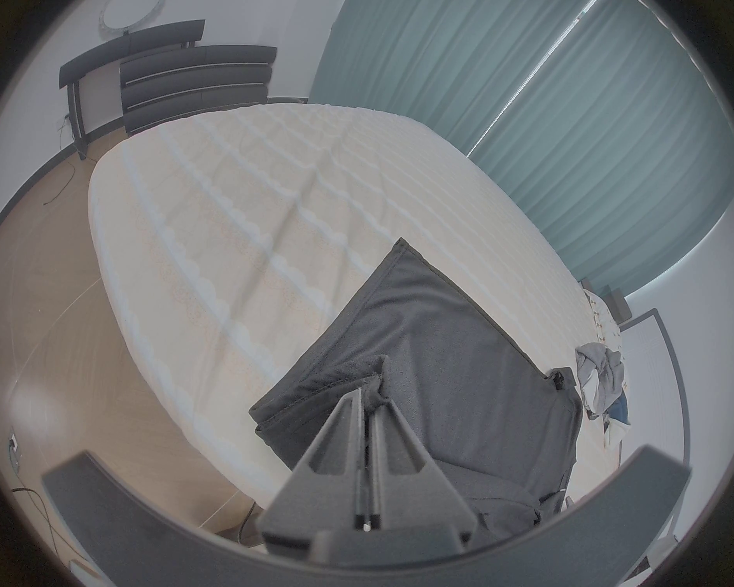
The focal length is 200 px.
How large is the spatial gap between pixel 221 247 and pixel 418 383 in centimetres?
24.7

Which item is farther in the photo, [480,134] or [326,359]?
[480,134]

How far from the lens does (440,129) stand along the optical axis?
1.187m

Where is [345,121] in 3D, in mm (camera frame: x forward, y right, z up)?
(471, -59, 493)

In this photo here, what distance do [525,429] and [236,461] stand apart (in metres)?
0.372

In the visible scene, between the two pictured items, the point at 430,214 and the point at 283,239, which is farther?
the point at 430,214

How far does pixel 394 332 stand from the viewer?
0.695 feet

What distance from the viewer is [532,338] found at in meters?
0.342

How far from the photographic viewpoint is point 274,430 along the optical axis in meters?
0.116

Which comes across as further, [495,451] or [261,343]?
[495,451]

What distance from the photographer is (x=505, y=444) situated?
0.198 m

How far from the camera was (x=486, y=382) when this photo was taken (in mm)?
232

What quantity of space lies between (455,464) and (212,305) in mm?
286

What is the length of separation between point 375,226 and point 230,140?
30.2 cm

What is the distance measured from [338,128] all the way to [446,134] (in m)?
1.256

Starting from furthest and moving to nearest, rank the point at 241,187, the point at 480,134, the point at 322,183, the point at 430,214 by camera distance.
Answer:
the point at 480,134
the point at 430,214
the point at 322,183
the point at 241,187

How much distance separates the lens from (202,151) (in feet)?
0.721

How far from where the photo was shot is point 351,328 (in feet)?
0.643

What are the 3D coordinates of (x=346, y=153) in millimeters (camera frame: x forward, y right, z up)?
(372, -42, 294)

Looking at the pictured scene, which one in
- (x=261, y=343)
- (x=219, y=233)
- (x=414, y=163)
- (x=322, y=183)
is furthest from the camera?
(x=414, y=163)

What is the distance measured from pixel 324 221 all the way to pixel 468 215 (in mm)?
402

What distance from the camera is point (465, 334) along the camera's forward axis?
0.255 metres

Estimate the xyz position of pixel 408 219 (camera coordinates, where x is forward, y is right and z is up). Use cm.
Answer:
(33.4, 7.1, 12.9)
